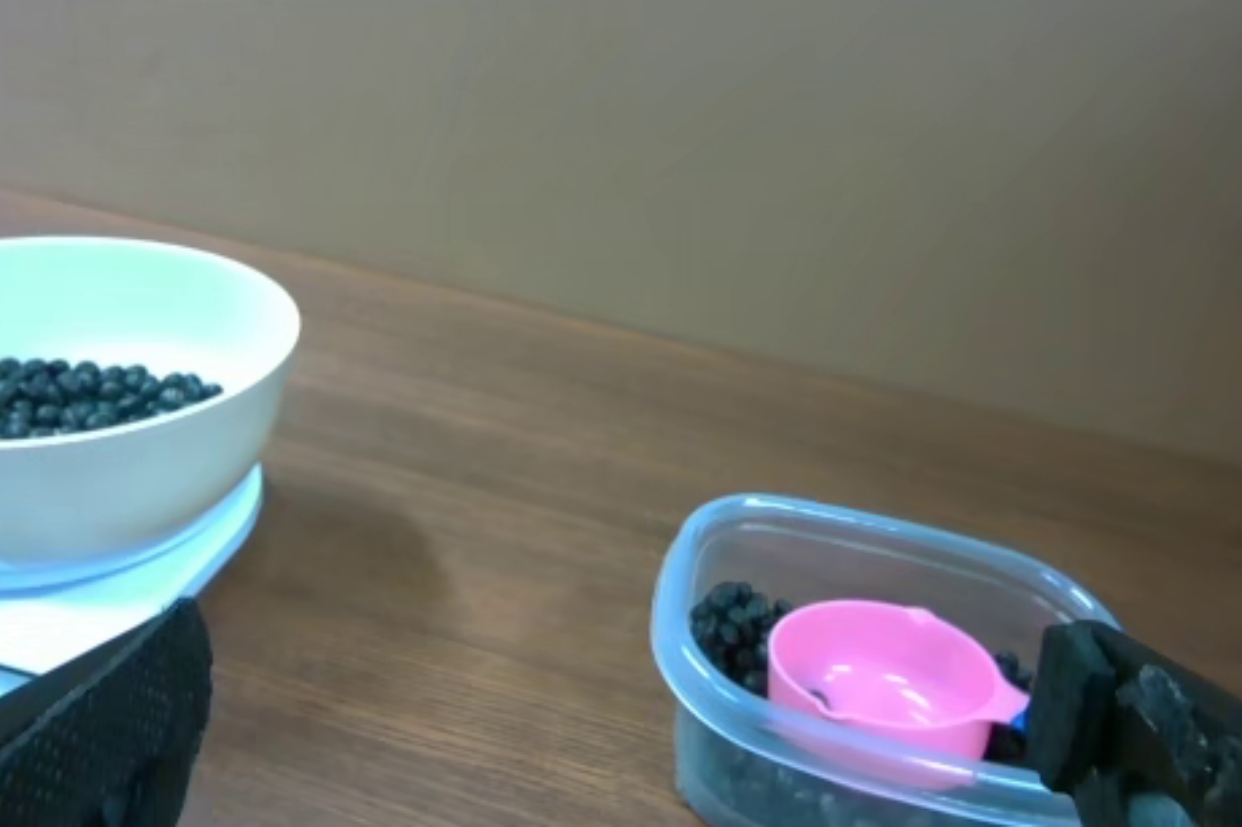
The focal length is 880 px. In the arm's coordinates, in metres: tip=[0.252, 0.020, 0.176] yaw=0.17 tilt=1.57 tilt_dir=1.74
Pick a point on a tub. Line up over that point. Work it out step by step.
Tub: pixel (785, 777)
Going straight down, the gripper lands: below the picture
Gap right in the picture ≈ 0.069 m
Gap up in the picture ≈ 0.107 m
Picture right, in the arm's axes = (cos(yaw), sin(yaw)) = (cos(0.17), sin(0.17)) = (0.986, 0.169)
Picture up, in the arm's axes = (-sin(yaw), cos(yaw)) = (-0.169, 0.986)
Move = gap right × picture right + gap up × picture up = 0.069 × (0.986, 0.169) + 0.107 × (-0.169, 0.986) = (0.050, 0.117) m
Target = tip + move = (0.252, 0.020) + (0.050, 0.117) = (0.302, 0.137) m
Distance to move = √(0.050² + 0.117²) = 0.127 m
Lined up already (within 0.02 m)? 0.127 ≥ 0.02, so no
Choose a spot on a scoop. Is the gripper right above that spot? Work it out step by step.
Scoop: pixel (887, 672)
Going straight down, the gripper lands: below the picture
Gap right in the picture ≈ 0.116 m
Gap up in the picture ≈ 0.161 m
Picture right, in the arm's axes = (cos(yaw), sin(yaw)) = (cos(0.17), sin(0.17)) = (0.986, 0.169)
Picture up, in the arm's axes = (-sin(yaw), cos(yaw)) = (-0.169, 0.986)
Move = gap right × picture right + gap up × picture up = 0.116 × (0.986, 0.169) + 0.161 × (-0.169, 0.986) = (0.087, 0.178) m
Target = tip + move = (0.252, 0.020) + (0.087, 0.178) = (0.339, 0.198) m
Distance to move = √(0.087² + 0.178²) = 0.198 m
Lined up (within 0.02 m)? 0.198 ≥ 0.02, so no
